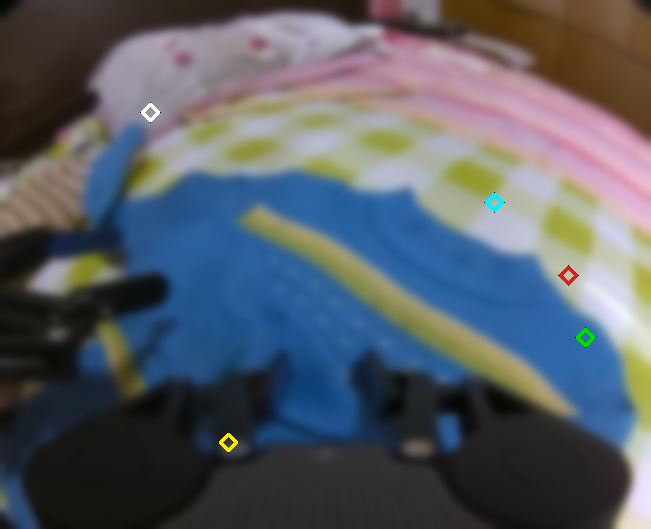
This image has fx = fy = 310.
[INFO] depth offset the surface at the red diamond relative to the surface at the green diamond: 48 millimetres
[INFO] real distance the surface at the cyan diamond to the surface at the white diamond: 501 millimetres
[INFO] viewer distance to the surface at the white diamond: 404 millimetres
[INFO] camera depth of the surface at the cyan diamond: 260 millimetres
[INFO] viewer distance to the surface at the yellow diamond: 56 millimetres
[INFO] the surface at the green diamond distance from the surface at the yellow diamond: 214 millimetres
